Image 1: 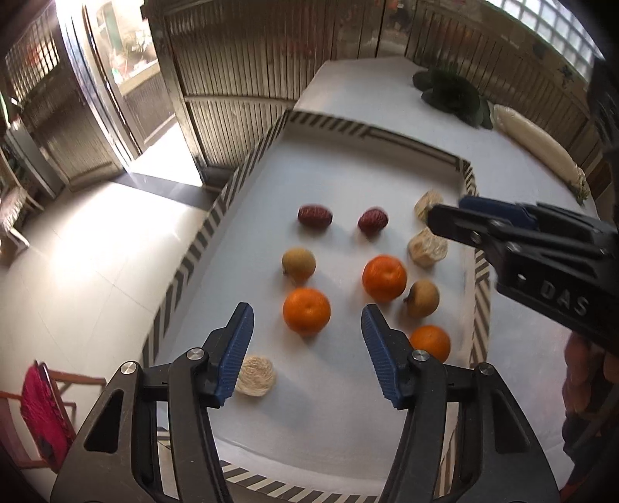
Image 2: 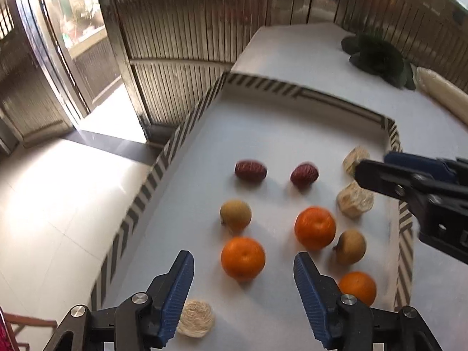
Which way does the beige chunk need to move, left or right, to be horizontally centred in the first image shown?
Left
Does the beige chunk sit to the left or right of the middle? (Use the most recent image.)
Right
